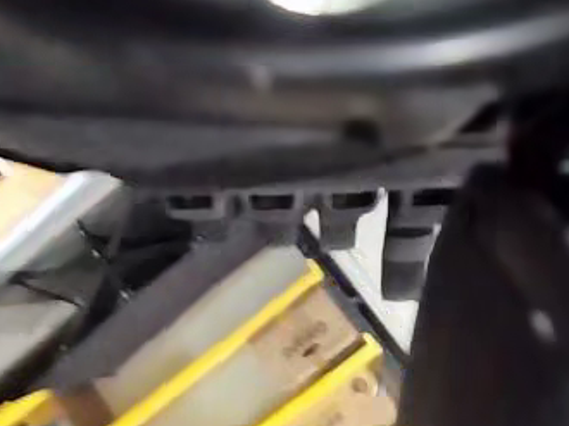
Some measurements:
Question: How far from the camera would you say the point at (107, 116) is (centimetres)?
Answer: Maybe 5.8 centimetres.

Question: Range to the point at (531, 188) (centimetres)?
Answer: Looks like 4.7 centimetres.

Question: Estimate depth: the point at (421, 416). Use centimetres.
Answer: I'd estimate 5.8 centimetres.

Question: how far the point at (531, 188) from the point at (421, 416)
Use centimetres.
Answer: I'd say 2.9 centimetres.

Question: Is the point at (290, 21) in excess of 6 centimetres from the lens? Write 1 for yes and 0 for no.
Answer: 0

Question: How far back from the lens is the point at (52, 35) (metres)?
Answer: Roughly 0.052 metres from the viewpoint.

